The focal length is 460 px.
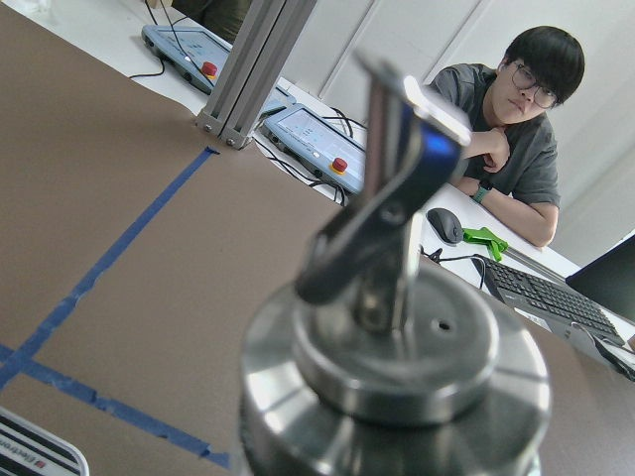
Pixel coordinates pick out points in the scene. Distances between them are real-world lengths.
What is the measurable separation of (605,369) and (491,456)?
0.74m

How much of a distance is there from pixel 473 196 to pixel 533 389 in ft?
4.20

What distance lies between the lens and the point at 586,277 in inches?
30.59

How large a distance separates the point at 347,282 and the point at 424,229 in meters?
0.90

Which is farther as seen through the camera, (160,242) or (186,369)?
(160,242)

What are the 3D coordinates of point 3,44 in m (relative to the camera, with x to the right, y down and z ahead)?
(-0.343, -0.210, 0.496)

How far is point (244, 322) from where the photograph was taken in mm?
390

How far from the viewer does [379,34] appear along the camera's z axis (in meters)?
2.26

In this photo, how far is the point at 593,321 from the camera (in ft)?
3.52

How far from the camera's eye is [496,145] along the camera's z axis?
1.24m

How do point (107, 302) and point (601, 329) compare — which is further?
point (601, 329)

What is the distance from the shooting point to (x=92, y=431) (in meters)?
0.27

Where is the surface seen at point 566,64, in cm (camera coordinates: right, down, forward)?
(57.8, -40.1, 106.9)

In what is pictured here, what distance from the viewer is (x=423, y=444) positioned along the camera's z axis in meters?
0.12

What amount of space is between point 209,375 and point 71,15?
32.90 inches

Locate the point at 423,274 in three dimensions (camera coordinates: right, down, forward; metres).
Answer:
(0.035, 0.013, 0.152)

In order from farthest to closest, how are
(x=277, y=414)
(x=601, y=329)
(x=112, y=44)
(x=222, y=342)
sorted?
1. (x=601, y=329)
2. (x=112, y=44)
3. (x=222, y=342)
4. (x=277, y=414)

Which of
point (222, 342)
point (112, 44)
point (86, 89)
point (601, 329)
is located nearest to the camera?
point (222, 342)

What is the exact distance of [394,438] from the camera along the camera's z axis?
11.7cm

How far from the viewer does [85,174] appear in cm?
41.7

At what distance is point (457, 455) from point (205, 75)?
2.944 ft

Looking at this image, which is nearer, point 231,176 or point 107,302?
point 107,302

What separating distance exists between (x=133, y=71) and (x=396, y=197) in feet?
2.78
